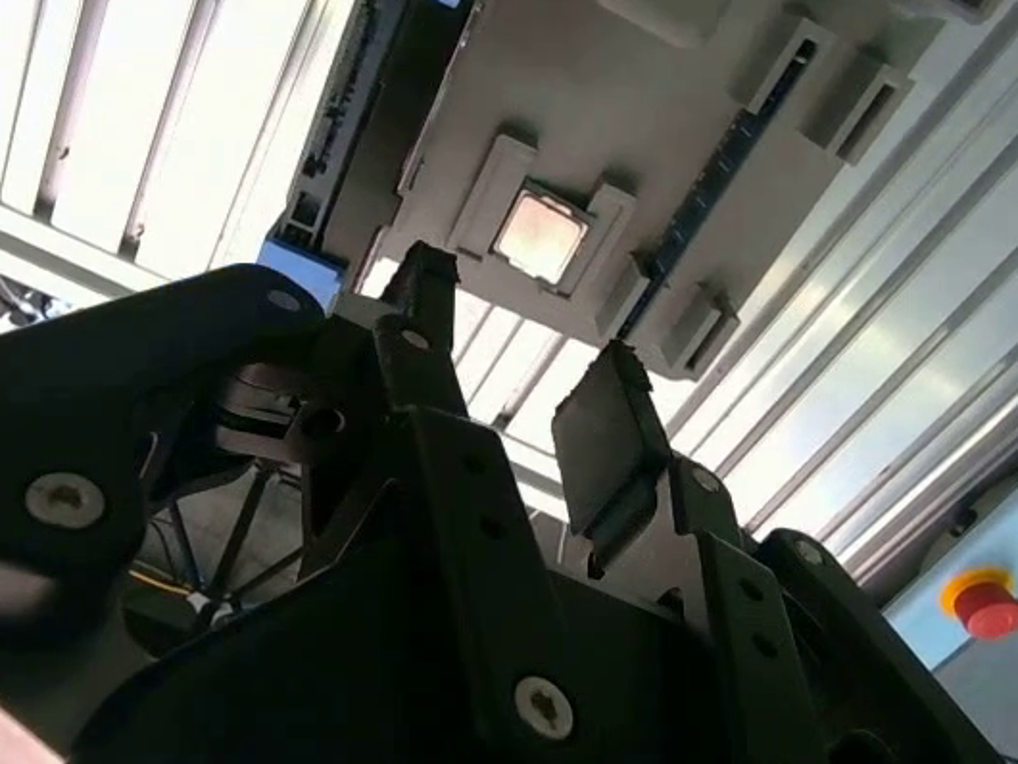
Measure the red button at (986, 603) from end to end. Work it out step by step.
Actual span ≈ 2.9 cm
Opposite edges: (976, 583), (1002, 636)
Span in the image = √((1002 - 976)² + (636 - 583)²) = 59 px
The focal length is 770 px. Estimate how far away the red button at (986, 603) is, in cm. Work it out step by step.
Depth = focal length × actual span / span in the image = 770 × 2.9 / 59 = 37.8 cm
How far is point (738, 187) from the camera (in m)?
0.32
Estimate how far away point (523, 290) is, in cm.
34.9
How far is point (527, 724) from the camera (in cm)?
6.1
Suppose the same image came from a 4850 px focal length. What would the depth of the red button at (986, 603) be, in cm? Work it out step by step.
Depth = focal length × actual span / span in the image = 4850 × 2.9 / 59 = 238.4 cm
